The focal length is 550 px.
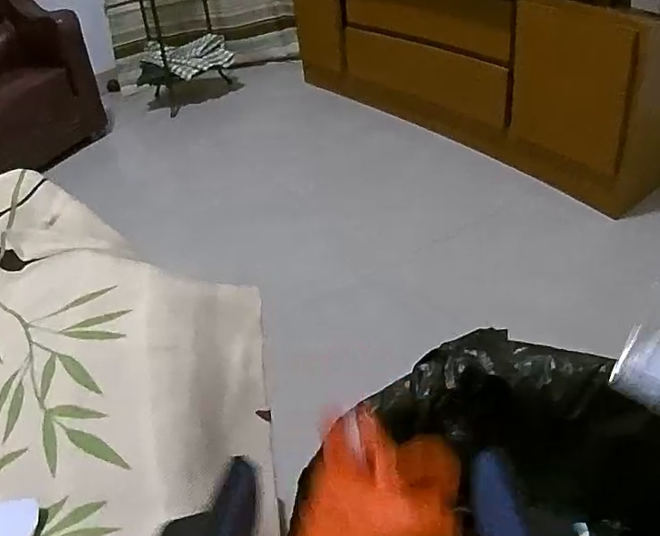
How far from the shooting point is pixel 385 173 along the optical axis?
1482 mm

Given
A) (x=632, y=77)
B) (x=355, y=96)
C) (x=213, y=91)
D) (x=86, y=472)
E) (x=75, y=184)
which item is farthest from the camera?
(x=213, y=91)

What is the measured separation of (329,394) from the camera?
916 mm

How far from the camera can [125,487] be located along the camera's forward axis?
0.478 feet

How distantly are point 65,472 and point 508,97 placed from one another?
1.385 m

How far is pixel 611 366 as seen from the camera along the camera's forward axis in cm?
28.3

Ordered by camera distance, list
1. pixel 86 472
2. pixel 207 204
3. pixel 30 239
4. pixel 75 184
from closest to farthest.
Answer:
pixel 86 472 < pixel 30 239 < pixel 207 204 < pixel 75 184

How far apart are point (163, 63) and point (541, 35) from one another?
4.880ft

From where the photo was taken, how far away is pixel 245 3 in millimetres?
2145

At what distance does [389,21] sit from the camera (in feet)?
5.054

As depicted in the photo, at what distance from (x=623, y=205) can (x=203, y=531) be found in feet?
4.437

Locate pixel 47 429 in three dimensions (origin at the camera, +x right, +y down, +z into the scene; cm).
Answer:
(-9.6, 5.1, 16.1)

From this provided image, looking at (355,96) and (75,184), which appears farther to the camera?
(355,96)

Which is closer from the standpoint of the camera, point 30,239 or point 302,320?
point 30,239

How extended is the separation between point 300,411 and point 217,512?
2.707 feet

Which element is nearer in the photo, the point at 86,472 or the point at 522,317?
the point at 86,472

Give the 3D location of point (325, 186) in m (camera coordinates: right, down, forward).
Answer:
(-0.014, -0.218, 1.462)

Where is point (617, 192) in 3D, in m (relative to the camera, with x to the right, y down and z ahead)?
(0.678, -0.195, 1.175)

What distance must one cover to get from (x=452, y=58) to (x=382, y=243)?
0.593m

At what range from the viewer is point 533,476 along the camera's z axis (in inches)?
11.93

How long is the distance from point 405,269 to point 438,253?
0.295 feet

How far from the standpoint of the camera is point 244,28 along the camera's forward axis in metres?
2.208

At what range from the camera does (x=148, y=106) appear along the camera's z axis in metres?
2.199
